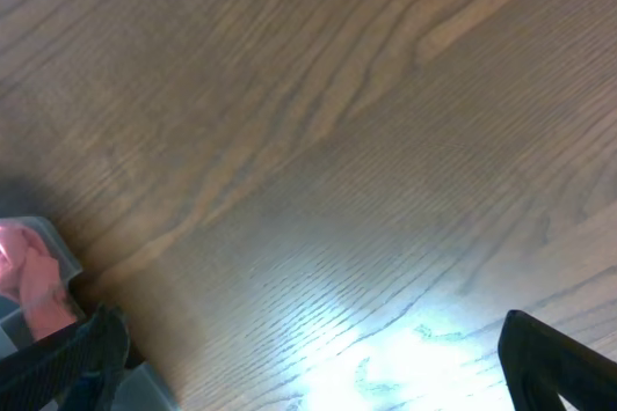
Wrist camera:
TCP to the pink garment at (x=6, y=249) along tool axis (millimeters) = 172
the pink garment at (x=6, y=249) offset left or right (millimeters) = left 238
